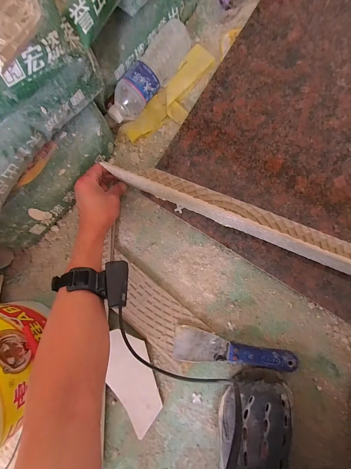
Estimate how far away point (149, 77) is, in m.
0.441
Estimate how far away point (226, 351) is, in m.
0.417
